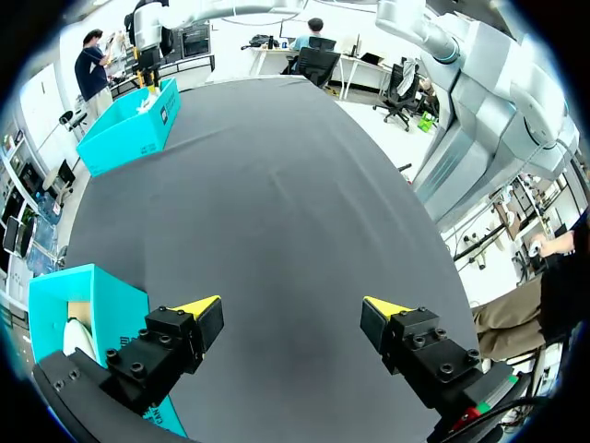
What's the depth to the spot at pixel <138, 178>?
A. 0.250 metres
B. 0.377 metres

B

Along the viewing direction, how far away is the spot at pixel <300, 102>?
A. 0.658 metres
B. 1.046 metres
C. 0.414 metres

A

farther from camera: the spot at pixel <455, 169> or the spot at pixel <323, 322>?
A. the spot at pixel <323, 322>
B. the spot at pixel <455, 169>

B

